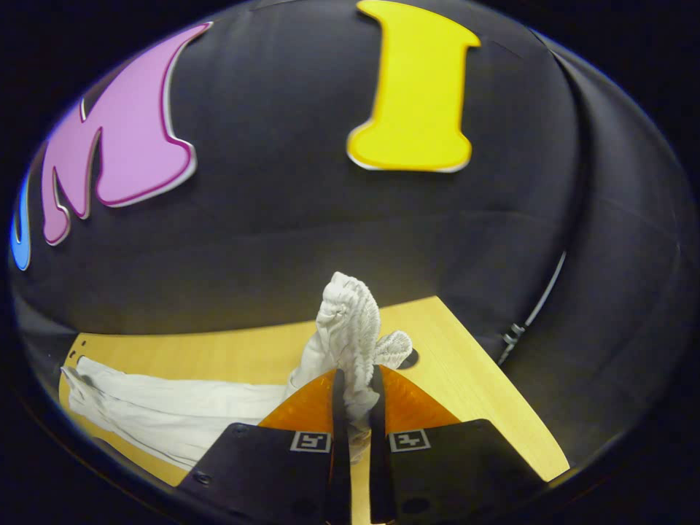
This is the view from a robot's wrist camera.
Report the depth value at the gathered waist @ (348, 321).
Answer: Close to 16.8 cm.
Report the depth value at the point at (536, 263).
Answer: Close to 35.8 cm.
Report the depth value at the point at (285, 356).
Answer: Close to 34.2 cm.
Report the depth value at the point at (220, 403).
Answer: Close to 23.4 cm.
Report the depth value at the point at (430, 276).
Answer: Close to 39.8 cm.
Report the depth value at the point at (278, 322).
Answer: Close to 39.6 cm.
